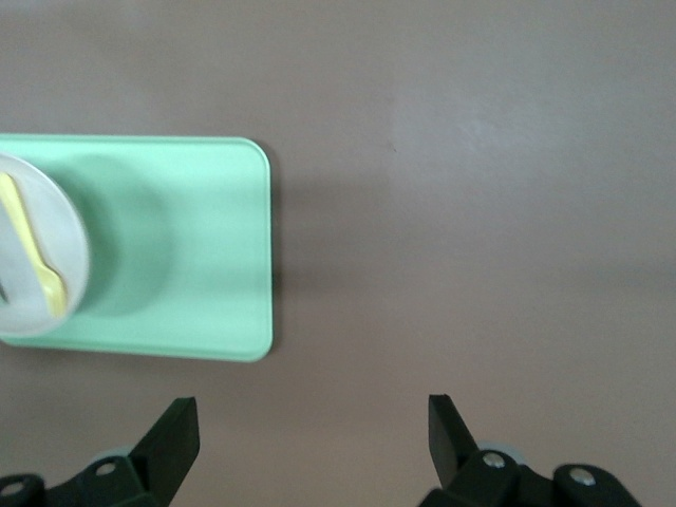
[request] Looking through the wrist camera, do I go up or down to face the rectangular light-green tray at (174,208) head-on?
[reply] up
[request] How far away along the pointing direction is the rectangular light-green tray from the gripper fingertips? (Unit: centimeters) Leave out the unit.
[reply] 32.9
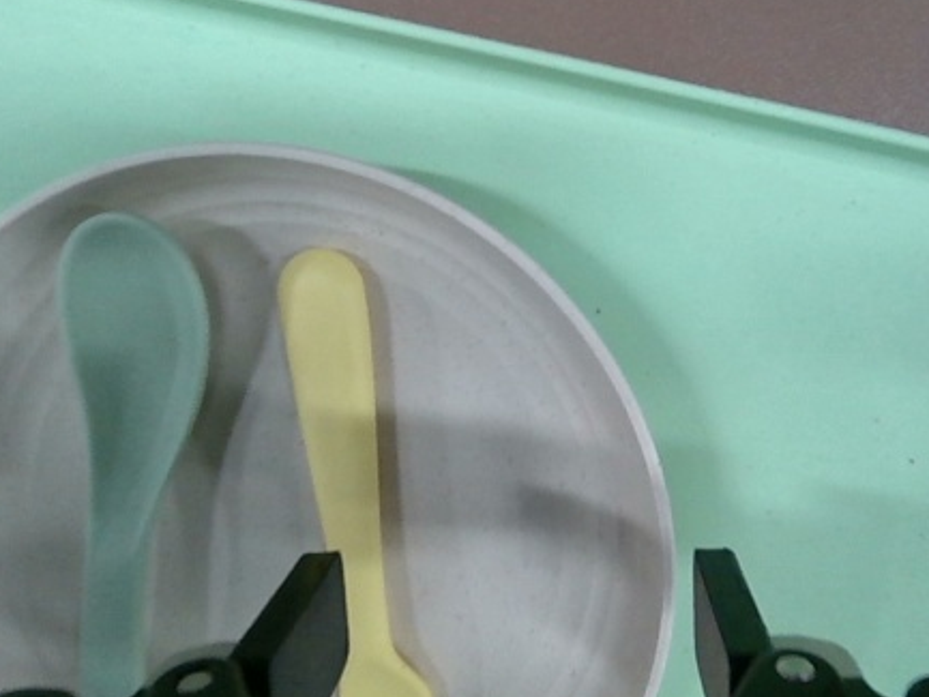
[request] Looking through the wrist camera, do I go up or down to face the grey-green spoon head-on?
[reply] up
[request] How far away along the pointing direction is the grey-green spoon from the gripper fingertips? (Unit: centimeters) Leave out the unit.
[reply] 4.1
